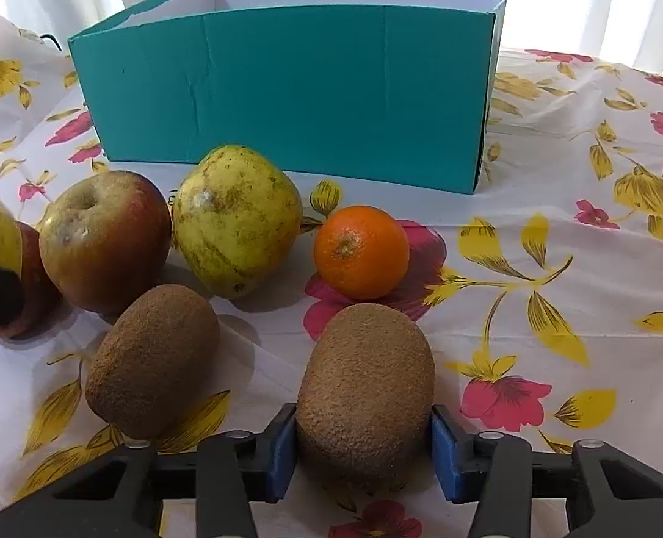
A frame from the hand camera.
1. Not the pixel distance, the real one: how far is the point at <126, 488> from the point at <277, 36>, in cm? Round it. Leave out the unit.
22
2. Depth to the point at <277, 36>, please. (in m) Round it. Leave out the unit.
0.22
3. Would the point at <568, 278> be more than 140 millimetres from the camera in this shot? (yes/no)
Yes
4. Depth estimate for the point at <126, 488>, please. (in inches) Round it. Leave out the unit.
3
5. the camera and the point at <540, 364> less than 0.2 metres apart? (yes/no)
Yes
